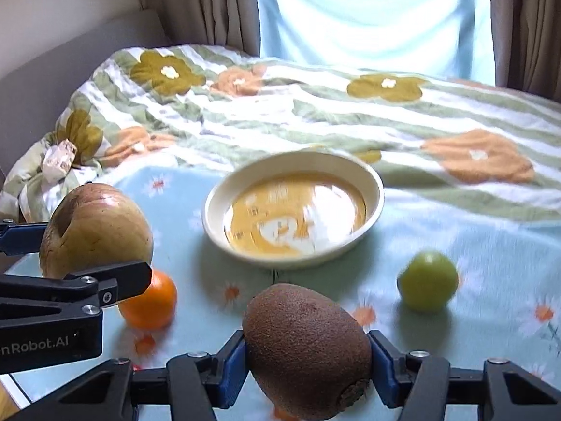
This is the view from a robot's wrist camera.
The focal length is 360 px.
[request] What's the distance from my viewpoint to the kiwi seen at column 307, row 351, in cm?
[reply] It's roughly 11.5 cm from the lens.
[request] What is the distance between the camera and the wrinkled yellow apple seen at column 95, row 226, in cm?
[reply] Close to 15.4 cm.
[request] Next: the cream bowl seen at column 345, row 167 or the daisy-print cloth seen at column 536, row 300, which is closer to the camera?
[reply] That's the daisy-print cloth.
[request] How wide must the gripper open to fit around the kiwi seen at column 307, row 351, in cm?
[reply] 4.2 cm
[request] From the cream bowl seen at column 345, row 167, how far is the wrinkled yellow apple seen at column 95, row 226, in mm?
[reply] It's about 330 mm.
